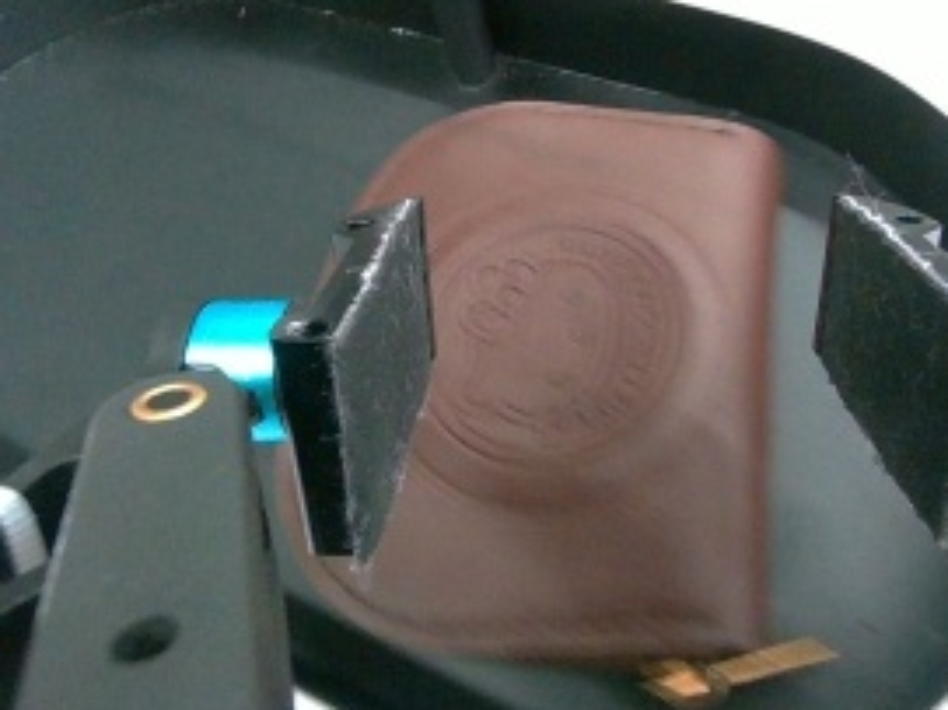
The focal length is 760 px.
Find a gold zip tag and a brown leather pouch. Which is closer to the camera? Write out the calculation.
Gold zip tag: at (708, 683), depth: about 12.1 cm
Brown leather pouch: at (568, 341), depth: about 14.2 cm
Depths: 12.1 < 14.2
Answer: gold zip tag
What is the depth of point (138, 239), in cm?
19.4
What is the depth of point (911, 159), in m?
0.158
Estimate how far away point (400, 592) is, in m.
0.133
